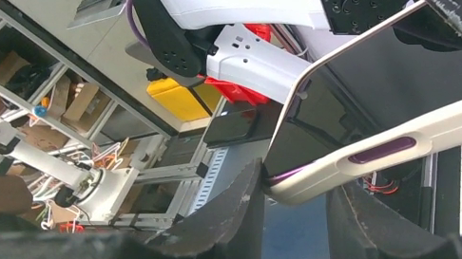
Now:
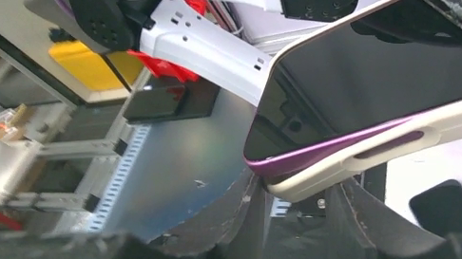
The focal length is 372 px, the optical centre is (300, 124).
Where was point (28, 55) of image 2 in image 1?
[131, 94]
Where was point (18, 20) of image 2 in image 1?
[122, 65]
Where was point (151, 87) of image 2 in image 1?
[227, 113]
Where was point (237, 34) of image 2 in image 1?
[301, 55]
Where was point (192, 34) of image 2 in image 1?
[252, 56]
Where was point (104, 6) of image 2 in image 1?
[173, 38]
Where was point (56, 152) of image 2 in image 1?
[150, 176]
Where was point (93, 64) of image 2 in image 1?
[183, 97]
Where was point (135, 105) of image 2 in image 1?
[213, 130]
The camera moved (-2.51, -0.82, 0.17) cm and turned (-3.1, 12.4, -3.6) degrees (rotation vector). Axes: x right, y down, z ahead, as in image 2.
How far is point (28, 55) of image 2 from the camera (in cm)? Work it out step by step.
Match in image 1: (131, 94)
Lens distortion: small
Without the rotation = (131, 94) rotated by (3.1, -12.4, 3.6) degrees = (23, 53)
Disparity in x = 23 - 28 = -5 px, too small to triangulate
Estimated depth ≈ 214.5 cm
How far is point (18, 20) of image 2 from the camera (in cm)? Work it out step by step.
Match in image 1: (122, 65)
Lens distortion: small
Without the rotation = (122, 65) rotated by (3.1, -12.4, 3.6) degrees = (12, 18)
Disparity in x = 12 - 18 = -6 px, too small to triangulate
Estimated depth ≈ 205.2 cm
